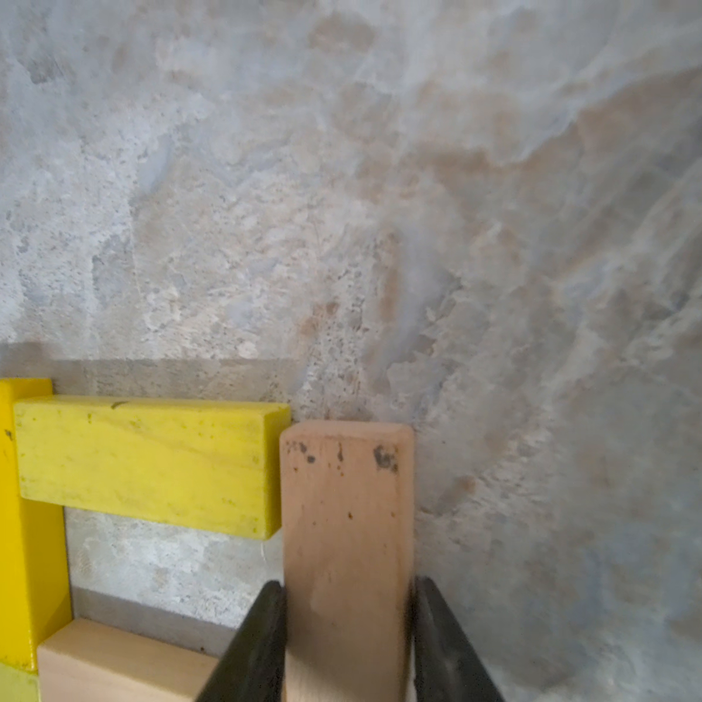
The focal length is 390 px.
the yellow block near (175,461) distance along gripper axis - 2 cm
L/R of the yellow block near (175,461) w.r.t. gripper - left
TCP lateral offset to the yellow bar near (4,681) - left 12 cm
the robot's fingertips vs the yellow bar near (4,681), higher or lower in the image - higher
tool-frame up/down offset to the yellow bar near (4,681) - down 7 cm
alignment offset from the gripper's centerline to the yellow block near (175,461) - left 4 cm, then up 2 cm
